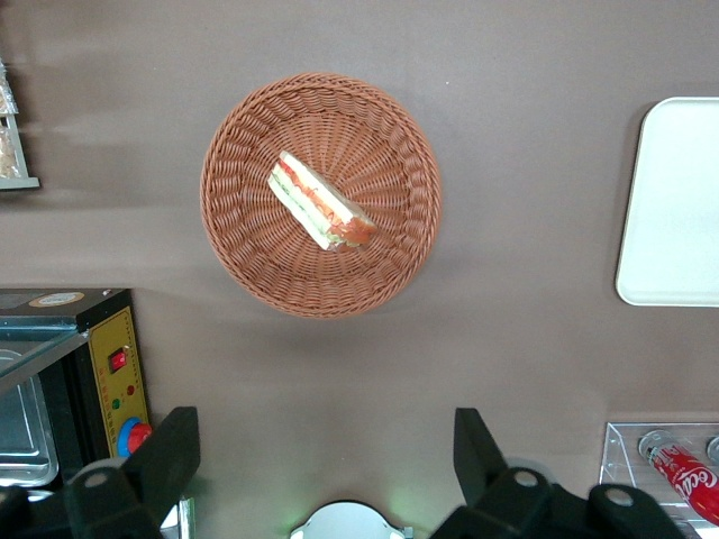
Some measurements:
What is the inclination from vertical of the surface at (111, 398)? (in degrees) 1
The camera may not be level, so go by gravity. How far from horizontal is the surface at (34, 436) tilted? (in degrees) 10
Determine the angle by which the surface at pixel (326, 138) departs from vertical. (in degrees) 86
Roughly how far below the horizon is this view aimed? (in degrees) 76
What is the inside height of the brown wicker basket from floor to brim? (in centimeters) 4.1
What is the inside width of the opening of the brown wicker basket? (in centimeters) 27.4
